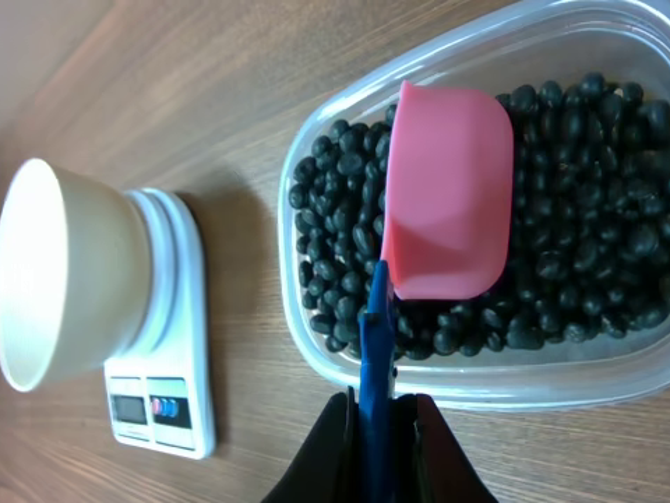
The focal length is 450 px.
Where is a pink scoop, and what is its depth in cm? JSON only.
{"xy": [450, 172], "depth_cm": 13.6}
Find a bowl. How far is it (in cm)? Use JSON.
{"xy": [543, 39], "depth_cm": 13.7}
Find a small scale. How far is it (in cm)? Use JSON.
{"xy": [155, 376], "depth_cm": 36.4}
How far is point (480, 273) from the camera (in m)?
0.14
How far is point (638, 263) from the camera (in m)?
0.15
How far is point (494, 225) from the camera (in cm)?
14.2
